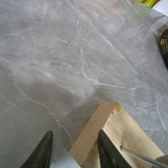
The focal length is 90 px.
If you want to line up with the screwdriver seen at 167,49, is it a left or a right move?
right
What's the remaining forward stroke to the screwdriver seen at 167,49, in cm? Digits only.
20.9
